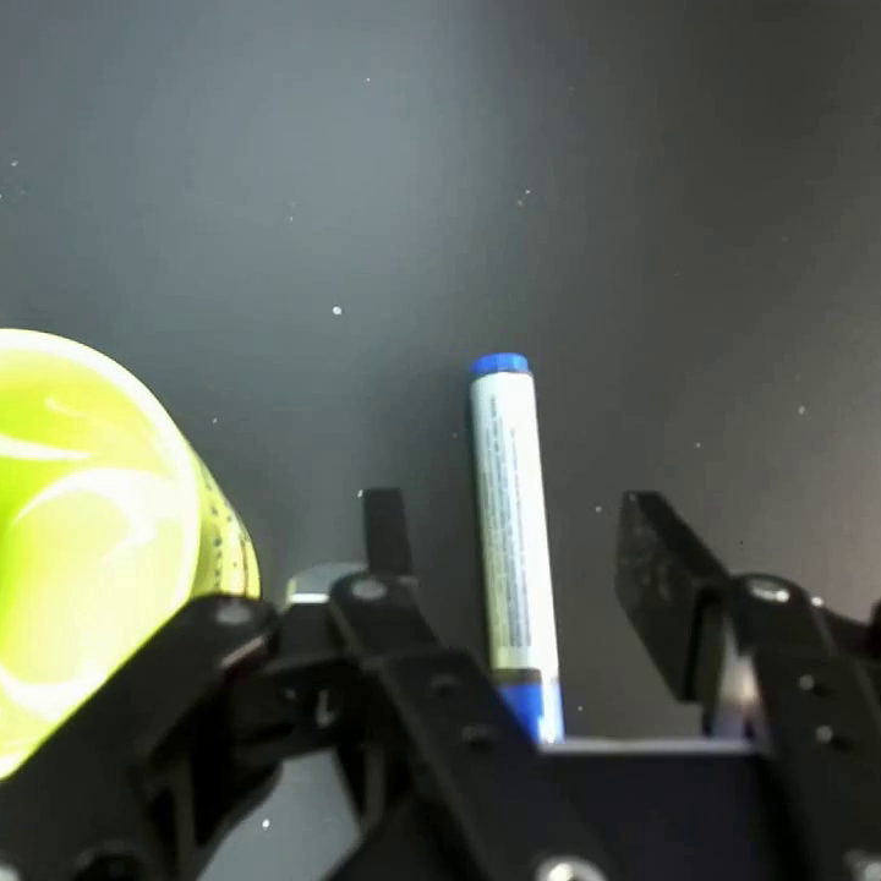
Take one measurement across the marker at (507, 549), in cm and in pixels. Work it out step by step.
Physical size ~ 1.9 cm
Edge pixels: (479, 552), (548, 546)
Size in pixels = sqrt((548 - 479)**2 + (552 - 546)**2) = 69 px
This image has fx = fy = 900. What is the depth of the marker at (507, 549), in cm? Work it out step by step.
Depth = focal length * physical size / size in pixels = 900 * 1.9 / 69 = 24.8 cm
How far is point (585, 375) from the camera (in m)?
0.275
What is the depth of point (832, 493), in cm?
26.3
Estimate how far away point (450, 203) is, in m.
0.292
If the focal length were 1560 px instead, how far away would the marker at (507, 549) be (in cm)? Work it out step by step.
Depth = focal length * physical size / size in pixels = 1560 * 1.9 / 69 = 43.0 cm
